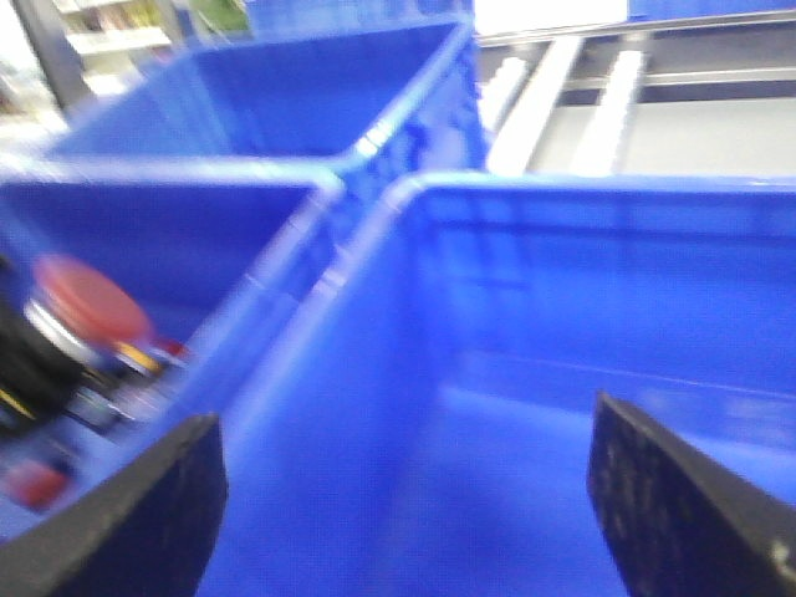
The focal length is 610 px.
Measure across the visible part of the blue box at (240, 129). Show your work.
Real size ≈ 47.1 cm
Opposite edges: (46, 152), (476, 102)
Size in pixels = sqrt((476 - 46)^2 + (152 - 102)^2) = 433 px
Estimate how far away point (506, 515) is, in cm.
38.9
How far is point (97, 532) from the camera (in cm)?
7.5
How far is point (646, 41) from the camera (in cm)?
92.6
